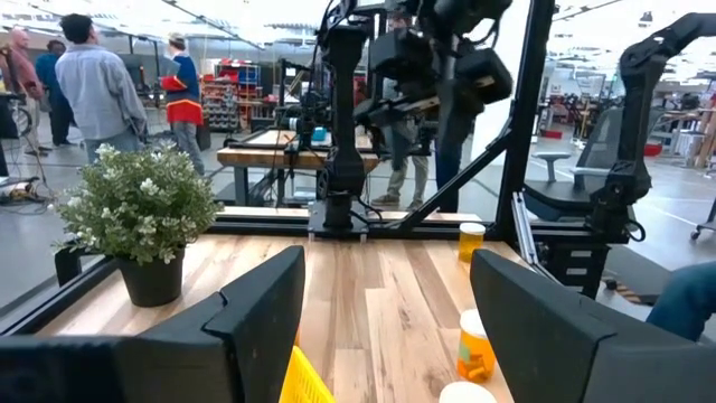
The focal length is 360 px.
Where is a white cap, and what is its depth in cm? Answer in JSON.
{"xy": [471, 322], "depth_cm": 38.1}
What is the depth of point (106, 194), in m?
0.413
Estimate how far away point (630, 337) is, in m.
0.059
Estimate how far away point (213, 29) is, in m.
4.056
